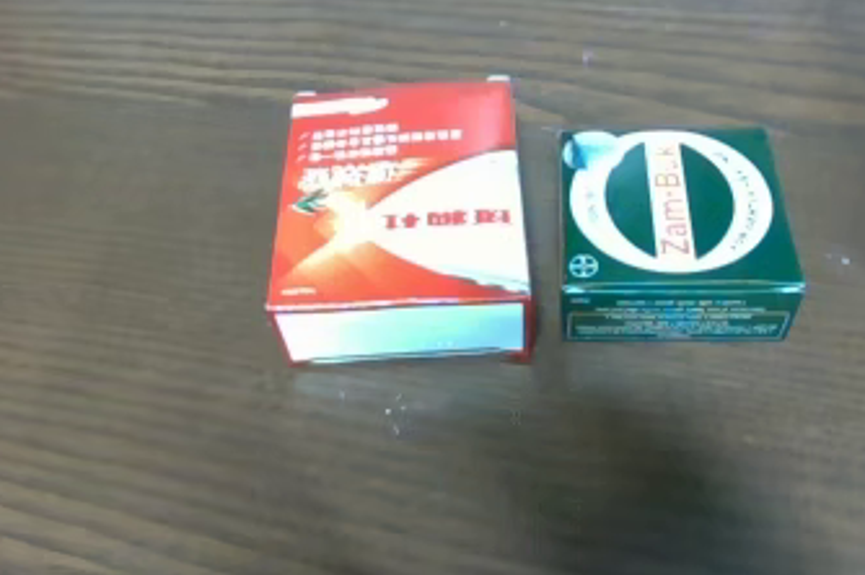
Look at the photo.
Horizontal centring requires the green box at pixel (x=679, y=249) to move toward the left.
Left/right direction to push the red box at pixel (x=402, y=283) to the green box at pixel (x=679, y=249): right.
